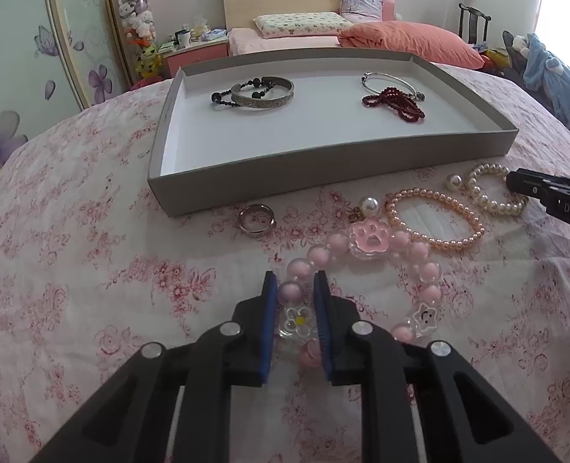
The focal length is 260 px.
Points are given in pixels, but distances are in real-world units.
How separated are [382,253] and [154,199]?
0.509 ft

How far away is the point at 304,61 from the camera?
10.69 inches

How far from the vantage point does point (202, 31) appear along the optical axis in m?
1.421

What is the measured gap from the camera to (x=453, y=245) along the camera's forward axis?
13.5 cm

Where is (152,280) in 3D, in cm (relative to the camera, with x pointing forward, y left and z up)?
(13.4, 7.7, -2.9)

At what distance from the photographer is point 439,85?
0.256 meters

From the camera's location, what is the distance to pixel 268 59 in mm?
264

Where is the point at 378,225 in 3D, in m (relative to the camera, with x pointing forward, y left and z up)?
(0.143, -0.054, 0.003)

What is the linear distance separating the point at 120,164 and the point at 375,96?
0.263 metres

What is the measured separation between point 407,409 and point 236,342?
52mm

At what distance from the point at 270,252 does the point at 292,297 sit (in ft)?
0.105

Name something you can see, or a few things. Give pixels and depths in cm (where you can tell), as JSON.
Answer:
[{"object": "grey tray", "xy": [330, 163], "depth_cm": 15.1}, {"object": "small pink pearl bracelet", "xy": [435, 218]}, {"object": "thin silver bangle", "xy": [388, 75]}, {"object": "silver ring", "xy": [257, 218]}, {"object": "pink bead bracelet", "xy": [380, 236]}]

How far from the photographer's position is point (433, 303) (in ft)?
0.386

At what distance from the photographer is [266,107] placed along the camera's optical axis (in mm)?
227

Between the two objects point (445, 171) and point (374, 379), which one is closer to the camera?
point (374, 379)

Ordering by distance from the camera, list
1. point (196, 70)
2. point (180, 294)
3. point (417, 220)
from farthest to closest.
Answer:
1. point (196, 70)
2. point (417, 220)
3. point (180, 294)

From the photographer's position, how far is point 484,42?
54.45 inches

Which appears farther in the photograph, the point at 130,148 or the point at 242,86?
the point at 242,86
